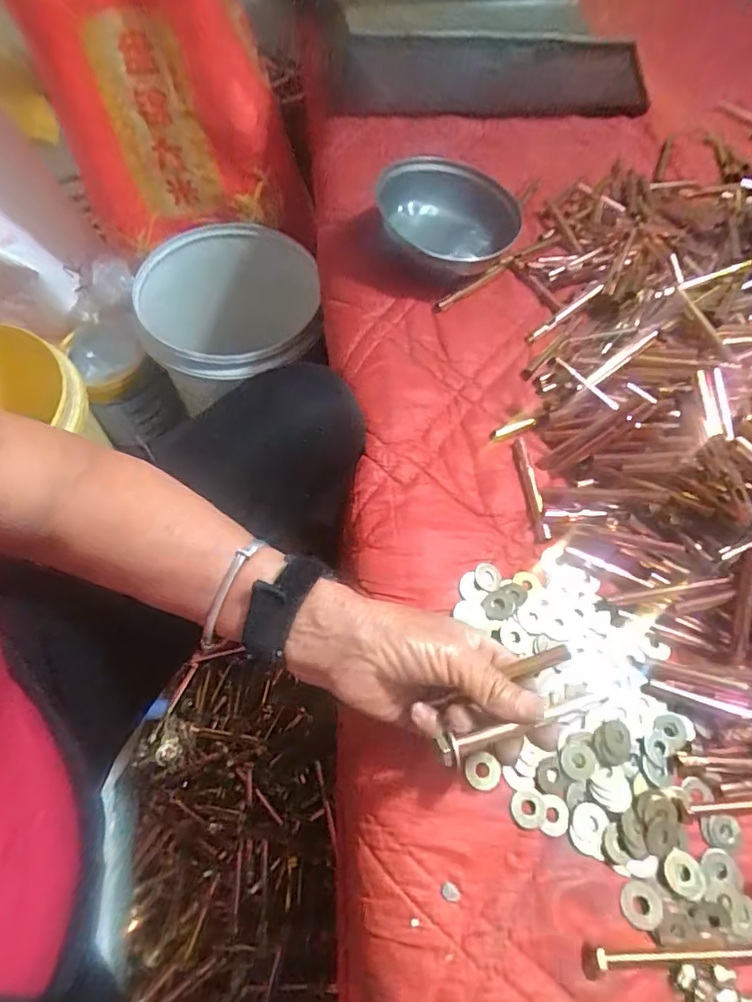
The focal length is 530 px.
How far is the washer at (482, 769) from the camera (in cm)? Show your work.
Opposite edges: (482, 752), (482, 792)
True size ~ 2.5 cm
Size in pixels = 792 - 752 = 40 px
Distance = focal length * true size / size in pixels = 530 * 2.5 / 40 = 33.1 cm
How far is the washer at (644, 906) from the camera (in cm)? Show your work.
Opposite edges: (641, 880), (642, 931)
True size ~ 2.9 cm
Size in pixels = sqrt((642 - 641)**2 + (931 - 880)**2) = 51 px
Distance = focal length * true size / size in pixels = 530 * 2.9 / 51 = 30.1 cm
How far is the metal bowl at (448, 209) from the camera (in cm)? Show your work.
Opposite edges: (380, 217), (521, 218)
True size ~ 13.8 cm
Size in pixels = sqrt((521 - 380)**2 + (218 - 217)**2) = 141 px
Distance = focal length * true size / size in pixels = 530 * 13.8 / 141 = 51.9 cm
